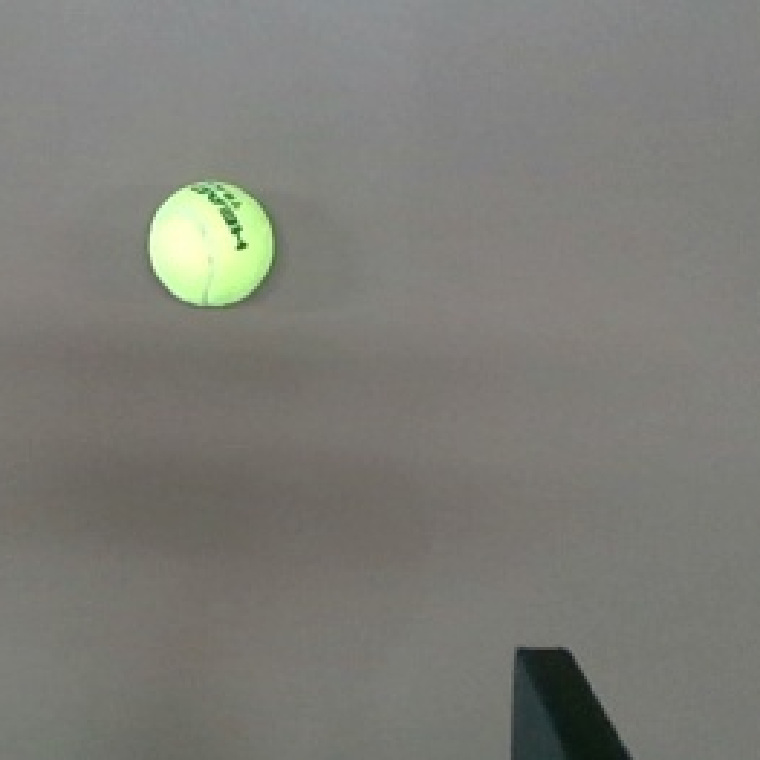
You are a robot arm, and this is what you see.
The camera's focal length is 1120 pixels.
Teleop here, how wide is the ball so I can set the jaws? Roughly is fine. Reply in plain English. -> I'd put it at 0.07 metres.
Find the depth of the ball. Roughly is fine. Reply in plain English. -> Depth: 0.58 metres.
